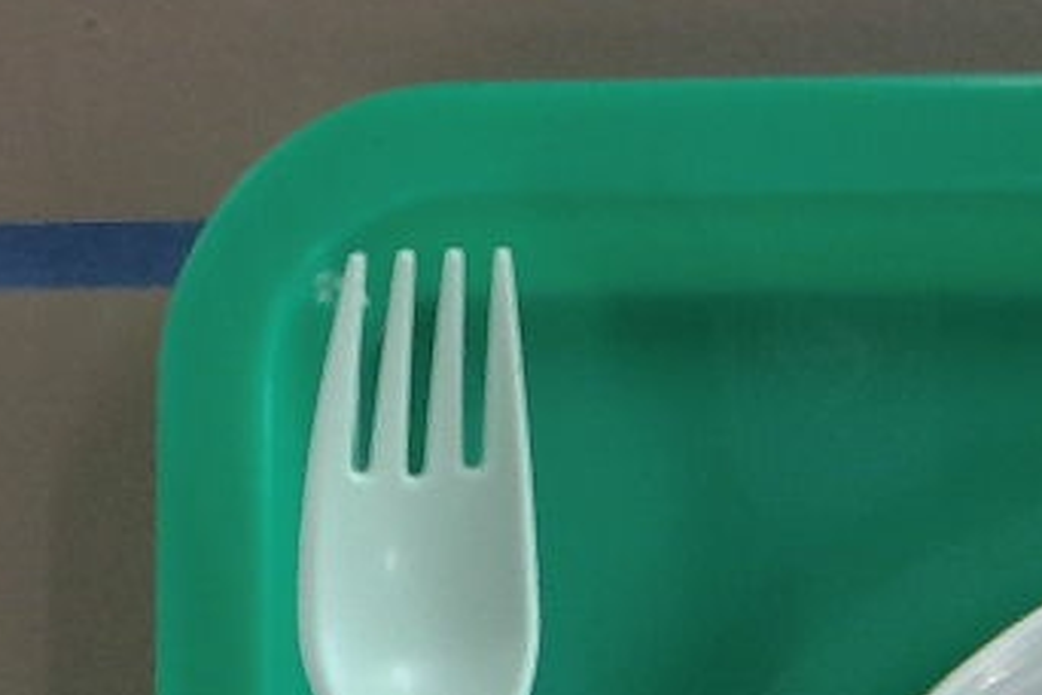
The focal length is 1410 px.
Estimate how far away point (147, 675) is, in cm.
20.4
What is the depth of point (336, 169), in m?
0.17
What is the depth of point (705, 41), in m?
0.21
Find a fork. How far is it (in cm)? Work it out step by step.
Location: (418, 556)
Edge pixels: (303, 653), (534, 653)
Span in pixels = 534 - 303 = 231 px
True span: about 2.5 cm
Depth = focal length * true span / span in pixels = 1410 * 2.5 / 231 = 15.3 cm
